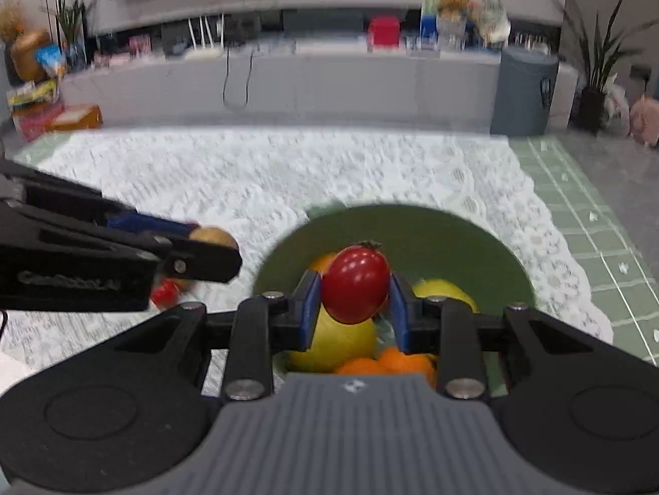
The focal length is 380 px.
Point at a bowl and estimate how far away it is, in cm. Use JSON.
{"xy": [412, 230], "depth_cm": 33.0}
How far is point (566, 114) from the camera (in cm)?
161.6
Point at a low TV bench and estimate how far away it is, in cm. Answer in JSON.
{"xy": [286, 75], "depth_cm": 161.8}
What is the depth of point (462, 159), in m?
0.562
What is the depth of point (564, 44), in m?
1.646
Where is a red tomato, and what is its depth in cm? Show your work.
Pixel: (357, 283)
Edges: (354, 324), (357, 244)
Apparent size = √((357 - 354)² + (324 - 244)²) = 80 px
Actual size ≈ 3.1 cm
Depth = focal length × actual size / apparent size = 380 × 3.1 / 80 = 14.7 cm
